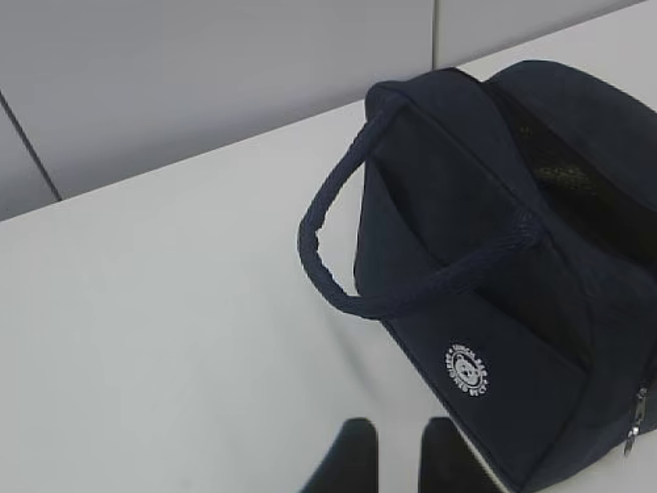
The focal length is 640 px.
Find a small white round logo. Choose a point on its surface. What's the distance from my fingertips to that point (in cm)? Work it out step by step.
Where the fingertips would meet: at (399, 464), depth ≈ 12.0 cm
Small white round logo: at (468, 368), depth ≈ 37.5 cm
Ahead = object depth - fingertip depth = 37.5 - 12.0 = 25.5 cm
Right of the fingertips ≈ 4.5 cm
Down from the fingertips ≈ 1.2 cm
Total distance = √(ahead² + right² + down²) = √(25.5² + 4.5² + 1.2²) = 25.9 cm
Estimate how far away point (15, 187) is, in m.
0.587
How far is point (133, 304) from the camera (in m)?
0.514
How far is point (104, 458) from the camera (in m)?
0.437
